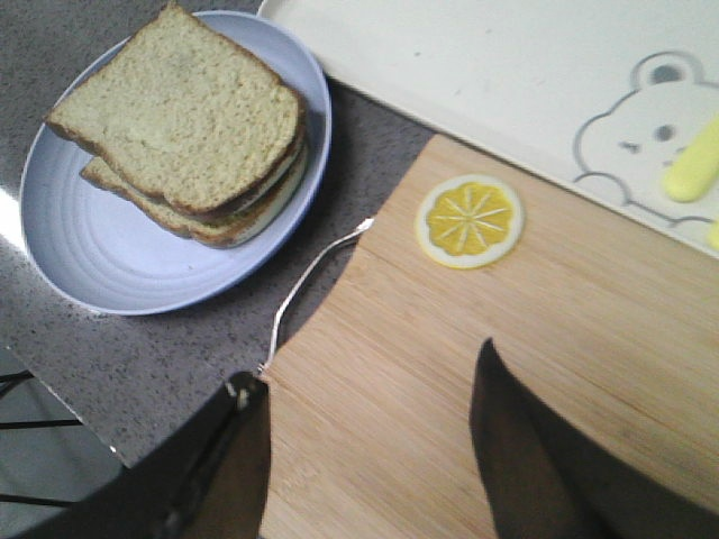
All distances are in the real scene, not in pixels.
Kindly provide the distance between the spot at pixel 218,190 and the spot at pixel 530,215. approximately 0.18 m
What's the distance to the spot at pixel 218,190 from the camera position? approximately 0.32 m
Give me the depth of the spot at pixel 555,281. approximately 0.29 m
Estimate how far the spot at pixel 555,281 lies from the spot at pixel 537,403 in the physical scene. approximately 0.21 m
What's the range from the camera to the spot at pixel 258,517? approximately 0.11 m
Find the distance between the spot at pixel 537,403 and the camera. approximately 0.09 m
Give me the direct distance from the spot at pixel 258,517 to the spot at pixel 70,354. approximately 0.31 m
